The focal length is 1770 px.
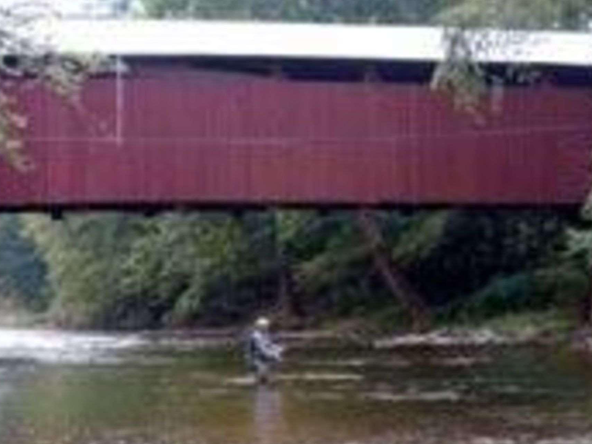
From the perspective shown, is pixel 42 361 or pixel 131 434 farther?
pixel 42 361

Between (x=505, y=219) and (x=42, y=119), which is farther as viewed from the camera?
(x=505, y=219)

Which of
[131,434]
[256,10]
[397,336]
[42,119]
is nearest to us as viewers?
[131,434]

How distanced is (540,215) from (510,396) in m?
19.9

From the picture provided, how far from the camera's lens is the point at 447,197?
3426 cm

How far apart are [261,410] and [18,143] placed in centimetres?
434

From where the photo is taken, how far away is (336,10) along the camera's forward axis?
6079cm

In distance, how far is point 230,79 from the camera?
32861 mm

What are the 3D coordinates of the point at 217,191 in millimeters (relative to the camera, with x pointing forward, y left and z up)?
(32444, 1438, 561)

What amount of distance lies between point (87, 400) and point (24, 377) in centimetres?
620

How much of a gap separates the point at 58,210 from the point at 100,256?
2825 cm

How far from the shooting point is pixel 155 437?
1756cm

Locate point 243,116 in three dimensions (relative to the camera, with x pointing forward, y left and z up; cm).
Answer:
(3251, 96, 194)

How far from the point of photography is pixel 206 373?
2845cm

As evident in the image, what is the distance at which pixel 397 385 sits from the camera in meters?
24.4

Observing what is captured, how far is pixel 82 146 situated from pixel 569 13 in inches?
376

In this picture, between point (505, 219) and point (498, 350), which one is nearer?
point (498, 350)

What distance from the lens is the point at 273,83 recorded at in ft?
107

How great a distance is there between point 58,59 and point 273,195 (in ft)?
43.3

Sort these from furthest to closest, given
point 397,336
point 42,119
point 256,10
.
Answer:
point 256,10 > point 397,336 > point 42,119

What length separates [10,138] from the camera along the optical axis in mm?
26496

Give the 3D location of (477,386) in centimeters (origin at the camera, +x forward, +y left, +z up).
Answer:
(2373, -243, -221)

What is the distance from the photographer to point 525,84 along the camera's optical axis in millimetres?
34501
